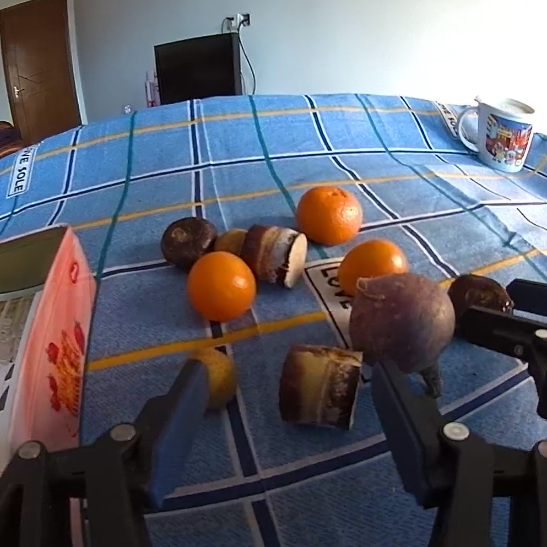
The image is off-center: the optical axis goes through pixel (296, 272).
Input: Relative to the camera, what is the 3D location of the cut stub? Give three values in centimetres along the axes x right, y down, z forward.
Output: (1.2, 3.8, 11.8)
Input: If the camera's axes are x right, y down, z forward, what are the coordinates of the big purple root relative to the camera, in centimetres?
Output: (4.3, 1.5, 12.5)
